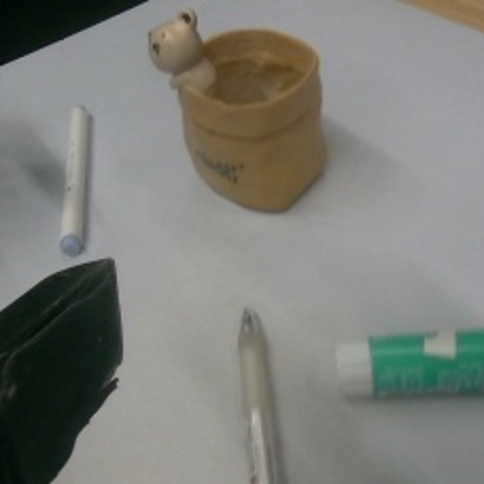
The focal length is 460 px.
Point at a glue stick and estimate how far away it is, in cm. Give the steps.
Pixel: (440, 361)
Edge pixels: (442, 333), (445, 396)
Size in the image = √((445 - 442)² + (396 - 333)²) = 63 px
Actual size ≈ 2.6 cm
Depth = focal length · actual size / size in the image = 460 · 2.6 / 63 = 19.0 cm
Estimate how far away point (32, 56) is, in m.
0.443
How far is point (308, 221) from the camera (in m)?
0.269
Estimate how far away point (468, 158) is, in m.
0.284
